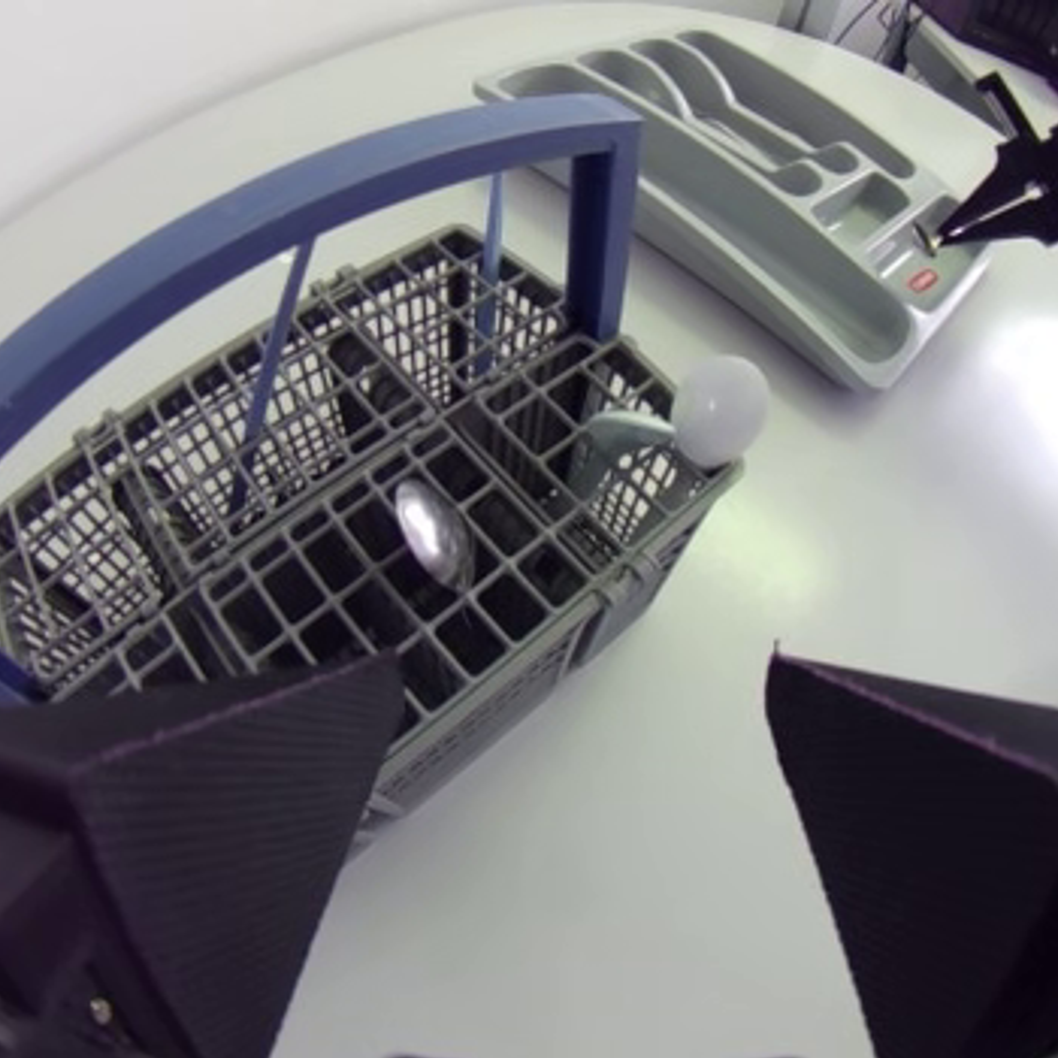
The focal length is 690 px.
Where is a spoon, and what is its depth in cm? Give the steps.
Position in the image: (430, 524)
Edge pixels: (410, 482), (463, 587)
Apparent size = √((463 − 410)² + (587 − 482)²) = 118 px
Actual size ≈ 3.0 cm
Depth = focal length × actual size / apparent size = 690 × 3.0 / 118 = 17.5 cm
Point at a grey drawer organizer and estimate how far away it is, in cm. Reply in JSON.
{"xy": [781, 197], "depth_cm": 41.8}
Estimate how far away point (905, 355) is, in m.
0.379
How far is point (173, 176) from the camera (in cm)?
42.8
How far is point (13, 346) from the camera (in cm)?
8.1
